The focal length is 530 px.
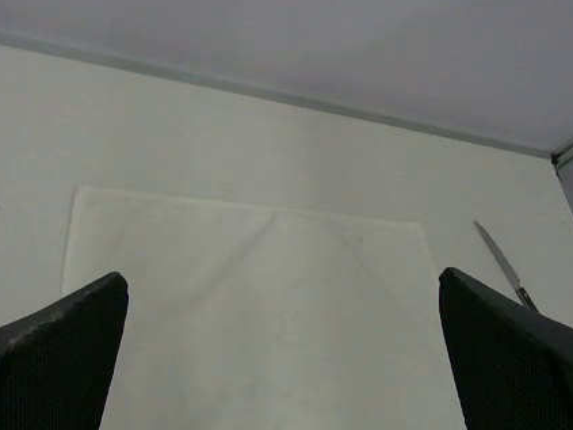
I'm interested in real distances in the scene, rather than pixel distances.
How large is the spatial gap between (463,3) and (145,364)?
0.600 metres

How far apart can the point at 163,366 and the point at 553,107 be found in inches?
31.07

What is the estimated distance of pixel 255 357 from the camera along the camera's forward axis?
0.587 m

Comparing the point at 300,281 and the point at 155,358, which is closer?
the point at 155,358

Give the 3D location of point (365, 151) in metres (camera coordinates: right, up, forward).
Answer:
(0.120, 0.098, 0.814)

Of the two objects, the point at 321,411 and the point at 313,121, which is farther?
the point at 313,121

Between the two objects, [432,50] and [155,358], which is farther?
[432,50]

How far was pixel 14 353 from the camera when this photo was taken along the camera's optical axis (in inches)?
3.40

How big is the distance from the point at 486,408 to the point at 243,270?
0.528 metres

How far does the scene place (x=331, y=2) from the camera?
0.676 meters

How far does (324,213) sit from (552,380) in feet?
2.097

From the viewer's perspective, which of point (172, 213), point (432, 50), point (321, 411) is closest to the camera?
point (321, 411)

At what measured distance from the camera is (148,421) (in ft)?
1.682

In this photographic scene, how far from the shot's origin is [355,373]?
62.6 cm

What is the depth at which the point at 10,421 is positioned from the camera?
0.086 meters

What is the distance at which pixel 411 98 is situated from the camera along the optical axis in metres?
0.865

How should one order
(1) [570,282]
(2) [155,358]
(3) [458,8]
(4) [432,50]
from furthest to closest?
(1) [570,282] → (4) [432,50] → (3) [458,8] → (2) [155,358]

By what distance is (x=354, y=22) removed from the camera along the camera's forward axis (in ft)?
2.333

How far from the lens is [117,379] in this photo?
519mm

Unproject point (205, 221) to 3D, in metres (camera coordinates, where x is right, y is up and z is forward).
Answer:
(-0.098, -0.008, 0.643)

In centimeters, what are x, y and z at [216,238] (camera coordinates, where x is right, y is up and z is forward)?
(-8.5, -2.7, 63.8)

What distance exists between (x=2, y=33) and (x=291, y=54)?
377mm

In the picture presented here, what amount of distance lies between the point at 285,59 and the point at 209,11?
13.5 centimetres
